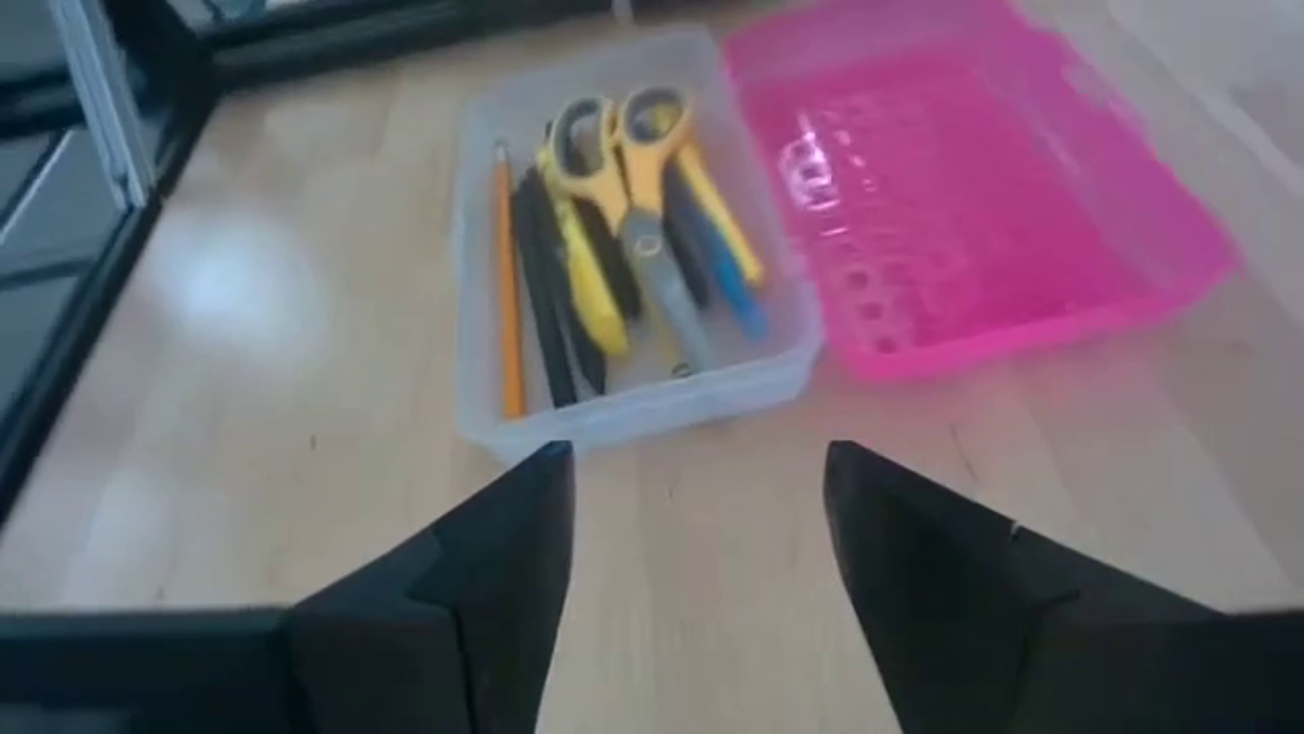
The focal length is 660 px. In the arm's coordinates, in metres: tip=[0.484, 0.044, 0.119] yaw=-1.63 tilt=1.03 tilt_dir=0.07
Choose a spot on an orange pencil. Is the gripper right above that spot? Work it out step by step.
Orange pencil: pixel (504, 276)
Spot straight below the gripper: (762, 646)
Error right in the picture ≈ -0.100 m
Error up in the picture ≈ 0.161 m
Picture right, in the arm's axes = (cos(yaw), sin(yaw)) = (cos(-1.63), sin(-1.63)) = (-0.059, -0.998)
Picture up, in the arm's axes = (-sin(yaw), cos(yaw)) = (0.998, -0.059)
Move = error right · picture right + error up · picture up = -0.100 · (-0.059, -0.998) + 0.161 · (0.998, -0.059) = (0.167, 0.090) m
Target = tip + move = (0.484, 0.044) + (0.167, 0.090) = (0.651, 0.134) m
Length of the move = √(0.167² + 0.090²) = 0.190 m
Lined up (within 0.02 m)? 0.190 ≥ 0.02, so no
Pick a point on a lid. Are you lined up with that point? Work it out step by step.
Lid: pixel (979, 186)
Spot straight below the gripper: (762, 646)
Error right in the picture ≈ 0.111 m
Error up in the picture ≈ 0.177 m
Picture right, in the arm's axes = (cos(yaw), sin(yaw)) = (cos(-1.63), sin(-1.63)) = (-0.059, -0.998)
Picture up, in the arm's axes = (-sin(yaw), cos(yaw)) = (0.998, -0.059)
Move = error right · picture right + error up · picture up = 0.111 · (-0.059, -0.998) + 0.177 · (0.998, -0.059) = (0.170, -0.121) m
Target = tip + move = (0.484, 0.044) + (0.170, -0.121) = (0.654, -0.077) m
Length of the move = √(0.170² + (-0.121)²) = 0.209 m
Lined up (within 0.02 m)? 0.209 ≥ 0.02, so no
